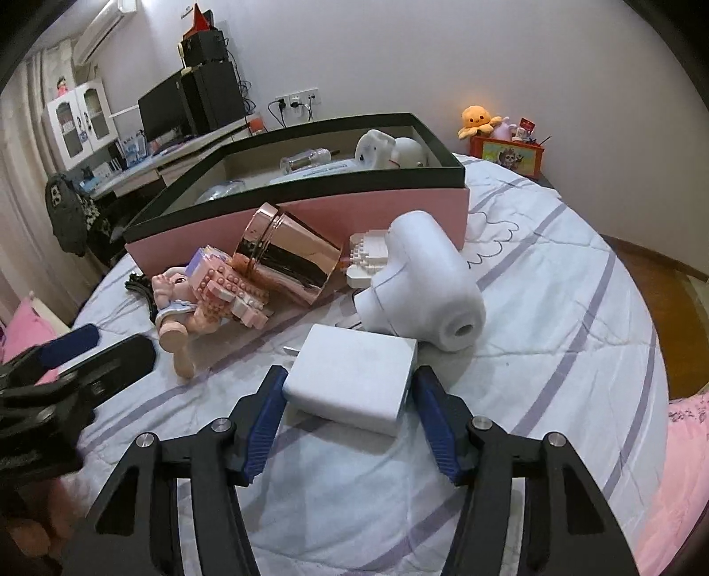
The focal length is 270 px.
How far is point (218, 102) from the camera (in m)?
0.95
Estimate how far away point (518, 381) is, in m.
0.11
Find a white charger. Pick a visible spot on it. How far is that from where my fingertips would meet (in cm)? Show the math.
Where the fingertips would meet: at (351, 379), depth: about 12.9 cm
White charger: at (348, 376), depth: about 10.5 cm
Forward = object depth - fingertip depth = 10.5 - 12.9 = -2.4 cm
Right of the fingertips: about -0.1 cm
Down from the fingertips: about -0.8 cm
Total distance = sqrt(forward^2 + right^2 + down^2) = sqrt((-2.4)^2 + (-0.1)^2 + (-0.8)^2) = 2.5 cm
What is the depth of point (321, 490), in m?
0.09
